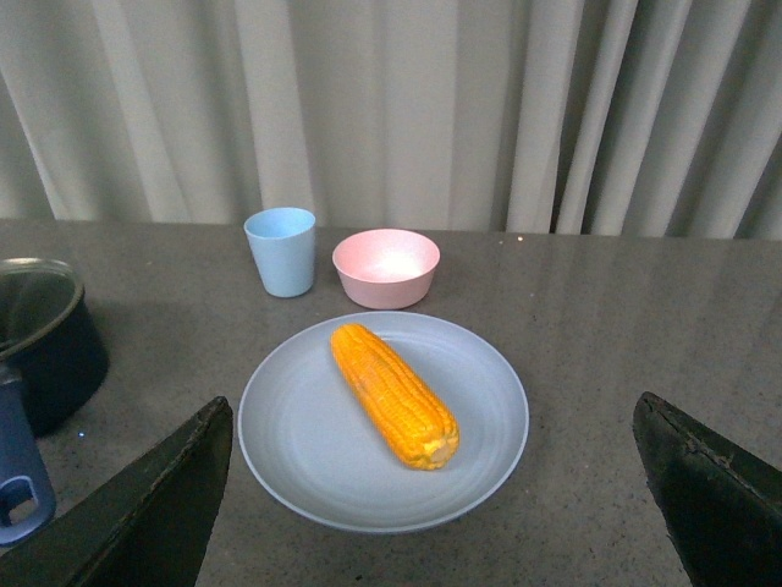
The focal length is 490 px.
<question>which is further from the gripper's fingertips, the corn or the pot at (53, 351)? pick one.
(1) the corn (2) the pot</question>
<answer>(2)</answer>
<question>Does the plate at (313, 449) appear to the left or to the right of the pot at (53, 351) in the frame?
(1) left (2) right</question>
<answer>(2)</answer>
<question>Moving the pot at (53, 351) toward the plate at (313, 449): up or down, as seen in the picture?
(1) down (2) up</question>
<answer>(1)</answer>
